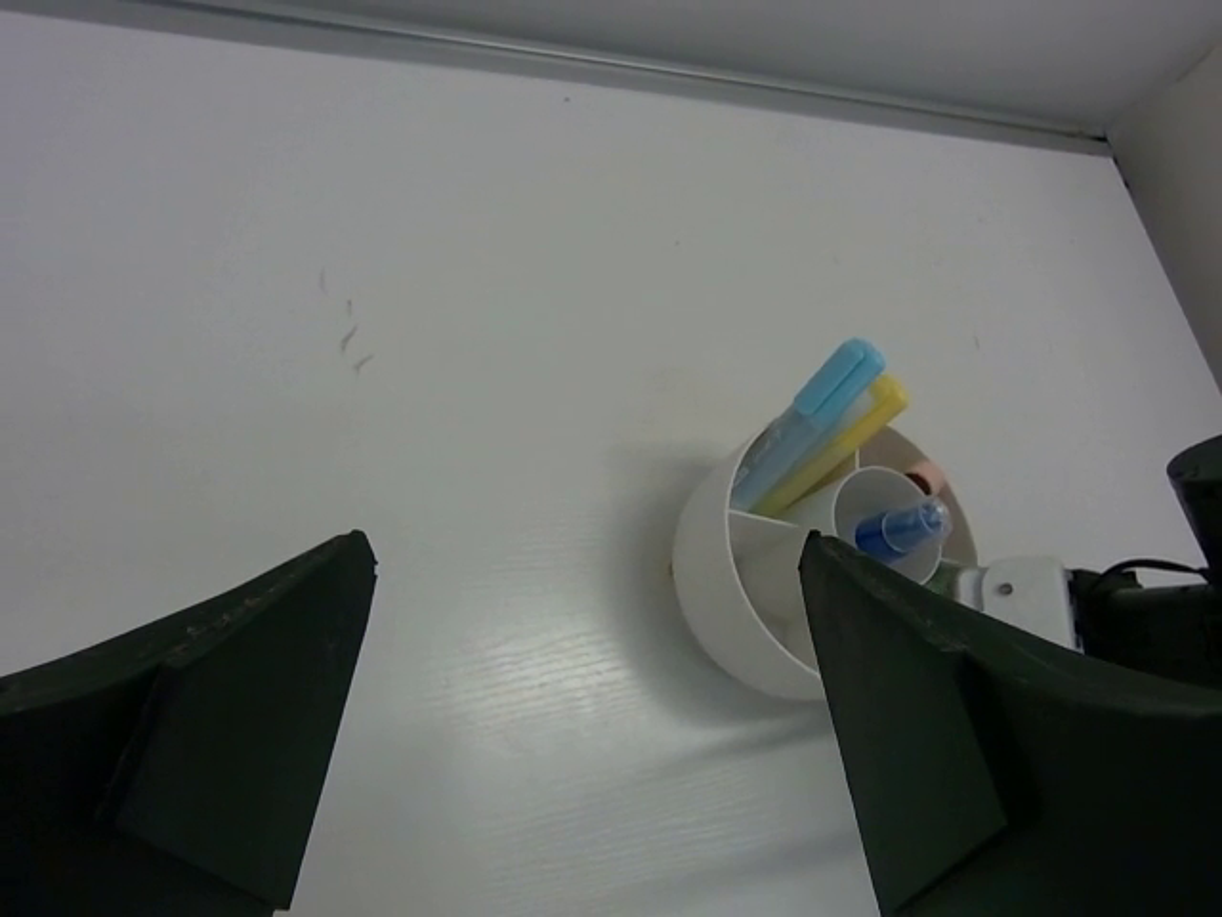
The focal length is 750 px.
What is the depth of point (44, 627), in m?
0.33
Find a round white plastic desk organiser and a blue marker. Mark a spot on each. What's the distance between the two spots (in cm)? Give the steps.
Round white plastic desk organiser: pixel (745, 639), depth: about 36.0 cm
Blue marker: pixel (804, 428), depth: about 36.5 cm
Offset in the image plane: about 10.6 cm
Depth offset = 36.5 - 36.0 = 0.5 cm
Distance = sqrt(offset in the image plane^2 + depth offset^2) = sqrt(10.6^2 + 0.5^2) = 10.6 cm
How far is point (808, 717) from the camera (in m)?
0.43
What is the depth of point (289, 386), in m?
0.41
